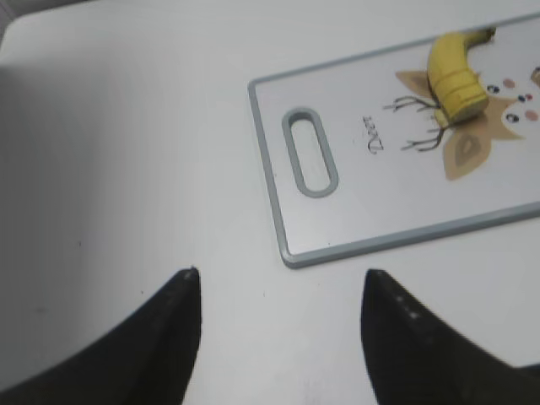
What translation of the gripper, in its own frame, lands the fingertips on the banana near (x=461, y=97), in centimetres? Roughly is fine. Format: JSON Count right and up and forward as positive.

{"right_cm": 17, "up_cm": 2, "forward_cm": 29}

